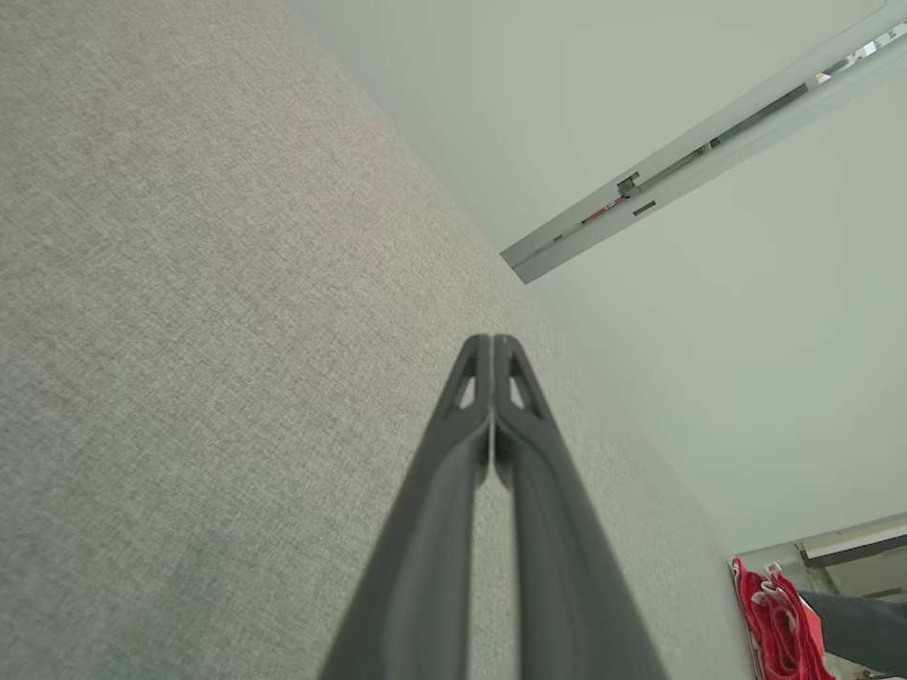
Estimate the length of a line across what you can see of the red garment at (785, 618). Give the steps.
Physical size ~ 7.3 cm
Edges: (748, 628), (813, 611)
Apparent size = sqrt((813 - 748)**2 + (628 - 611)**2) = 67 px
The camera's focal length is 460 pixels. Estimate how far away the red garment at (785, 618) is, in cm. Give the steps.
Distance from the camera = focal length * physical size / apparent size = 460 * 7.3 / 67 = 50.1 cm
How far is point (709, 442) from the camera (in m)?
0.96
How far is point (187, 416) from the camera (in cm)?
16.0
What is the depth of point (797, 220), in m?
0.68
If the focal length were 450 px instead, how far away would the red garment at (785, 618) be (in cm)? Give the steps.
Distance from the camera = focal length * physical size / apparent size = 450 * 7.3 / 67 = 49.0 cm
